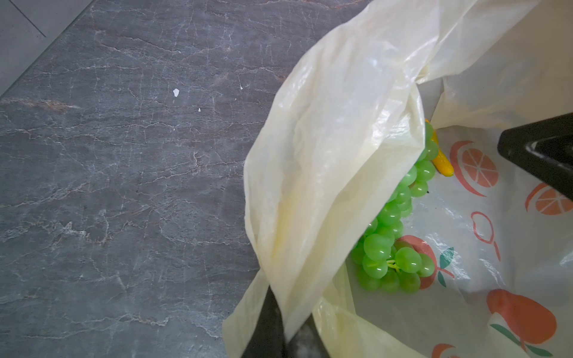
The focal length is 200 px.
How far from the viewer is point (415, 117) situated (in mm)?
90

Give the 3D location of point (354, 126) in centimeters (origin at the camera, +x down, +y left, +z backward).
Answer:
(-1.5, -2.4, -7.1)

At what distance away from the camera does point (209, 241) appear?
6.91 inches

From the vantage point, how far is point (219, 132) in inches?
8.36

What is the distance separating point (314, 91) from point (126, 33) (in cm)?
29.6

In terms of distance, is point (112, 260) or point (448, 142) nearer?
point (112, 260)

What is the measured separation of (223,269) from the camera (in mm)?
169

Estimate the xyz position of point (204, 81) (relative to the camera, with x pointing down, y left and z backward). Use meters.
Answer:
(-0.097, 0.095, -0.232)

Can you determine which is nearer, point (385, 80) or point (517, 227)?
point (385, 80)

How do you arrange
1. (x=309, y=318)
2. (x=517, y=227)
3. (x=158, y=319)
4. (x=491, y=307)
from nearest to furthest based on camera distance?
(x=309, y=318) < (x=158, y=319) < (x=491, y=307) < (x=517, y=227)

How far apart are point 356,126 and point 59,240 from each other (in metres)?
0.24

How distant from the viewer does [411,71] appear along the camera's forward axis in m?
0.08

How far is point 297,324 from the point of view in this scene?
6.3cm

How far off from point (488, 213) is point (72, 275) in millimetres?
392

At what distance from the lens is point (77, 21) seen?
0.791 feet

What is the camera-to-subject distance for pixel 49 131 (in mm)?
192

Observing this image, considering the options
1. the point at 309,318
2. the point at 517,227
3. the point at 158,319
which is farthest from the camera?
the point at 517,227

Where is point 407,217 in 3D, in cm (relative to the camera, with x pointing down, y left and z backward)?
(4.4, -12.3, -20.3)

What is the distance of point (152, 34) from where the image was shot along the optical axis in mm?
247

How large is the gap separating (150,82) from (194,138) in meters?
0.09

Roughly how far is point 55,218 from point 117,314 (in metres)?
0.09

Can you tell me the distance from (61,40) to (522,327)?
0.54 meters

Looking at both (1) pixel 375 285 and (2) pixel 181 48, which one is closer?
(1) pixel 375 285
